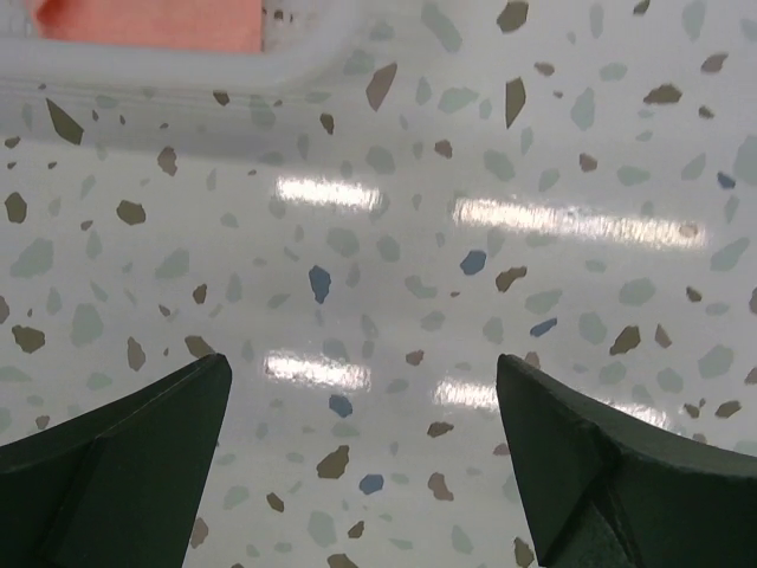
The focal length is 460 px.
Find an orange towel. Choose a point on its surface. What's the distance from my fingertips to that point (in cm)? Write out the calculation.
Where the fingertips would meet: at (360, 364), depth ~ 14.8 cm
Orange towel: at (174, 24), depth ~ 25.3 cm
Forward = object depth - fingertip depth = 25.3 - 14.8 = 10.5 cm
Right of the fingertips ~ -10.9 cm
Down from the fingertips ~ -17.1 cm
Straight-line distance = sqrt(forward**2 + right**2 + down**2) = sqrt(10.5**2 + (-10.9)**2 + (-17.1)**2) = 22.8 cm
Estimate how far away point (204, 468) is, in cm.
12.7
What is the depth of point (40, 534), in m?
0.07
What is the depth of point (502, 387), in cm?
14.1
